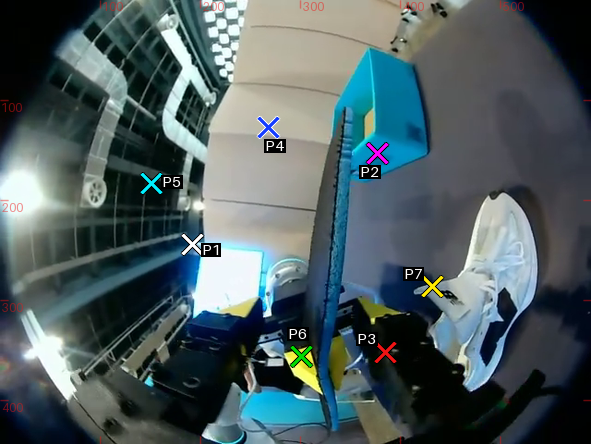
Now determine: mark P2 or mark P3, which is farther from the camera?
mark P2
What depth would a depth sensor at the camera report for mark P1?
257.0 inches
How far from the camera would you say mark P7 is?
5.3 inches
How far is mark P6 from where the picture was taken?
5.0 inches
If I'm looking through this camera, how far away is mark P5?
167.1 inches
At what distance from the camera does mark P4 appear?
64.3 inches
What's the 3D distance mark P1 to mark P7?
310.0 inches
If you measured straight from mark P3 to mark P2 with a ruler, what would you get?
17.0 inches
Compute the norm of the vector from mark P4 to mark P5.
196.0 inches
